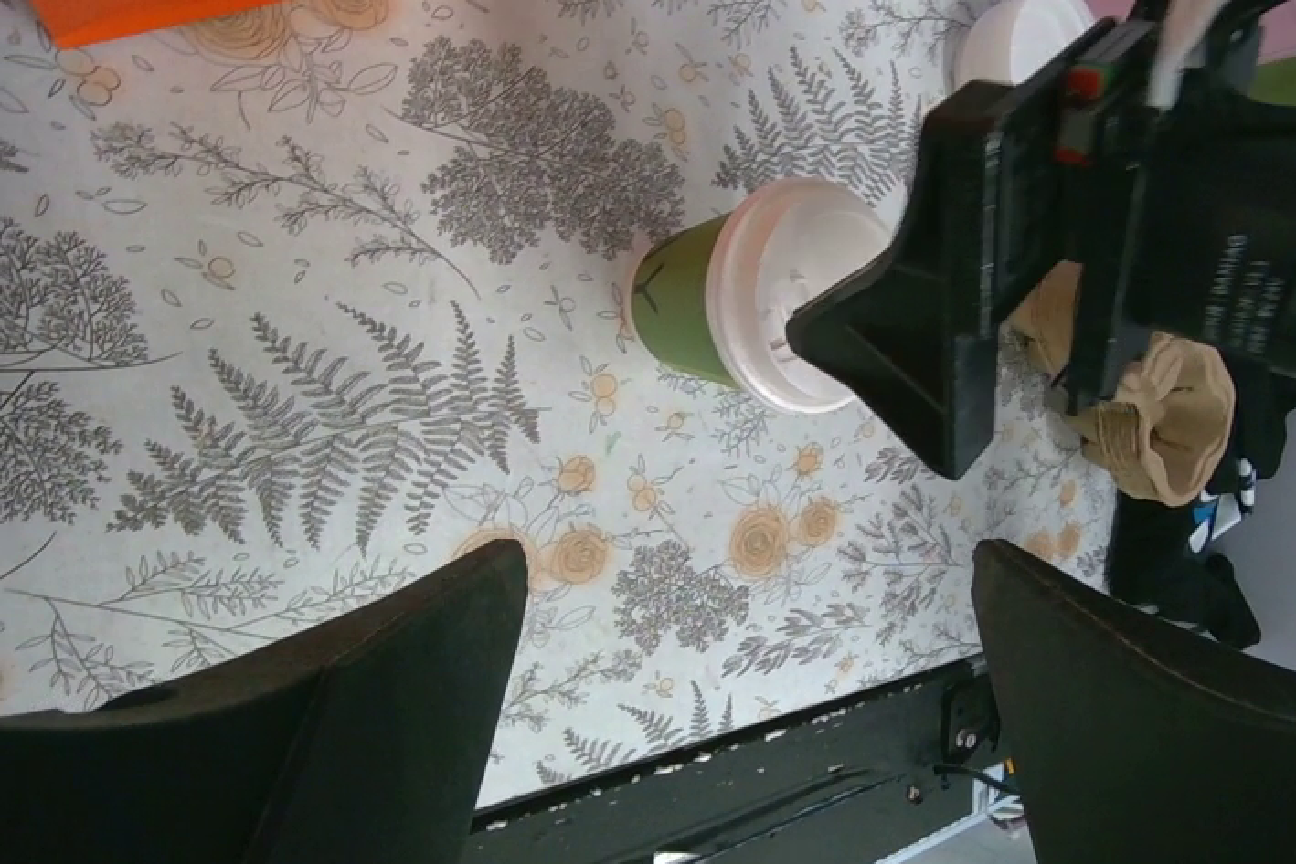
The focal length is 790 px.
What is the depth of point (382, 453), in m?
0.322
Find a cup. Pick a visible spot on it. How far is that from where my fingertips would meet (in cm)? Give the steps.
Where the fingertips would meet: pixel (752, 546), depth ~ 14.9 cm
Cup: pixel (724, 278), depth ~ 27.6 cm
Ahead = object depth - fingertip depth = 27.6 - 14.9 = 12.7 cm
Right of the fingertips ~ -1.2 cm
Down from the fingertips ~ -7.8 cm
Total distance = sqrt(ahead**2 + right**2 + down**2) = sqrt(12.7**2 + (-1.2)**2 + (-7.8)**2) = 15.0 cm
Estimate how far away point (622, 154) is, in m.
0.365
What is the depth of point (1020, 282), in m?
0.181
